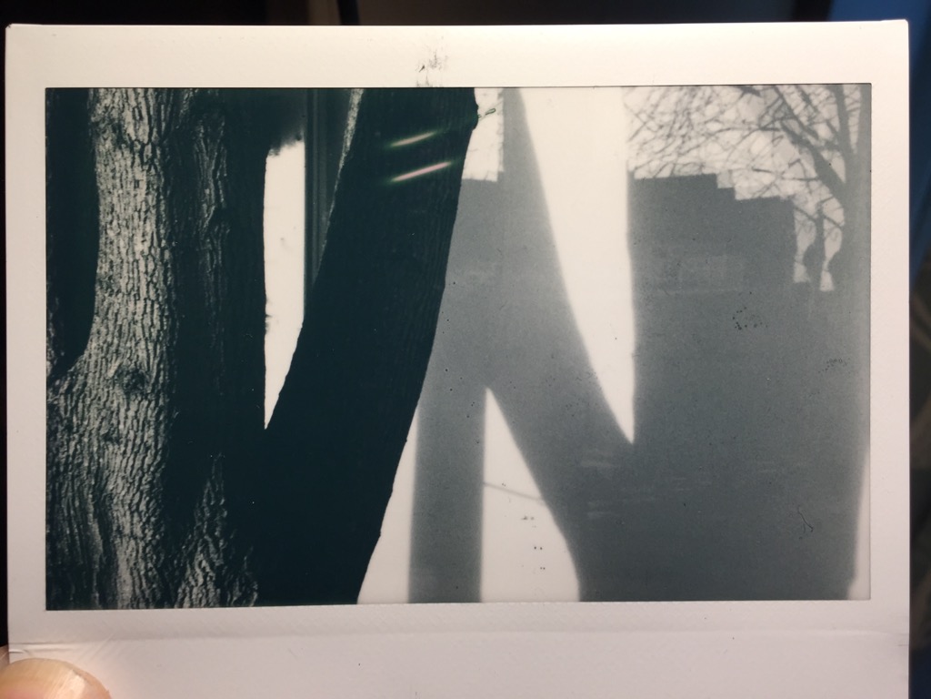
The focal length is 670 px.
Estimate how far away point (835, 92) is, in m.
0.08
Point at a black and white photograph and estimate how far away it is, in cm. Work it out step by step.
Pixel: (459, 347)
Endpoints: (51, 352), (866, 341)
Span in pixels = sqrt((866 - 51)^2 + (352 - 341)^2) = 815 px
Actual span: about 9.8 cm
Distance = focal length * actual span / span in pixels = 670 * 9.8 / 815 = 8.1 cm
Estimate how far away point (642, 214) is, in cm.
8.1
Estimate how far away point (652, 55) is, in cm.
8.1
